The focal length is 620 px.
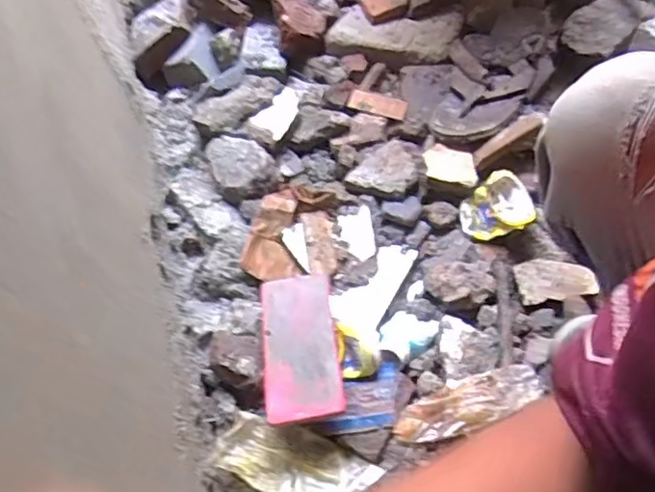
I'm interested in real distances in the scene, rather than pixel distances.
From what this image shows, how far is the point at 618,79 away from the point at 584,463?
229 millimetres

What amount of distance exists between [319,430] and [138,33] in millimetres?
781

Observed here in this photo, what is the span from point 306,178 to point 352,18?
1.060 feet

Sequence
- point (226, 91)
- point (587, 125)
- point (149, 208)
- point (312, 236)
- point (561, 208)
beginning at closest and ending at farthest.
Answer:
point (587, 125)
point (561, 208)
point (149, 208)
point (312, 236)
point (226, 91)

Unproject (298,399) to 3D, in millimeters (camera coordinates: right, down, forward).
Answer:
(-31, 165, 668)

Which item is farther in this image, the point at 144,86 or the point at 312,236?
the point at 144,86

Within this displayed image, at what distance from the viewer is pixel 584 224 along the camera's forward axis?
1.381 feet

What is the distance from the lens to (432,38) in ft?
3.31

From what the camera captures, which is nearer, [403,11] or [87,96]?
[87,96]

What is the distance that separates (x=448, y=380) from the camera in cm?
73.6

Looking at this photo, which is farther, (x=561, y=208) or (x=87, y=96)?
(x=87, y=96)

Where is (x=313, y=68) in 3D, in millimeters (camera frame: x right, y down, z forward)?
(-23, -297, 1045)

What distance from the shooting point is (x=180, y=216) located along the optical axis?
882 millimetres

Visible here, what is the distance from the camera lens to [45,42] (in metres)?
0.58

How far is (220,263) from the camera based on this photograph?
82.0 centimetres

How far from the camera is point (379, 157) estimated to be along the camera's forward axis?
90.4cm

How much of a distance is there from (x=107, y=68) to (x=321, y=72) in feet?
1.22

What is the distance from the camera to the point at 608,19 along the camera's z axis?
1000mm

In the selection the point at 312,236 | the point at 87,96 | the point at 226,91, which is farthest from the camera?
the point at 226,91

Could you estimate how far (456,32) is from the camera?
39.63 inches

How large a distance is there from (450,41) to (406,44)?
0.07m

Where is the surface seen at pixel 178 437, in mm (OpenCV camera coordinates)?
(-136, 175, 574)

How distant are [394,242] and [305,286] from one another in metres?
0.17
